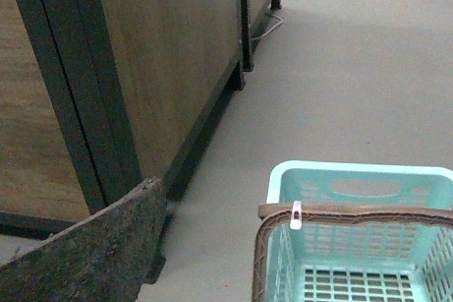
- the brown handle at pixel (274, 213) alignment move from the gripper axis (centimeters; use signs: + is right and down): [-1.7, 21.5]
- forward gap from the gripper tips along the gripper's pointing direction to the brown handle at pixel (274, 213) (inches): 7.8
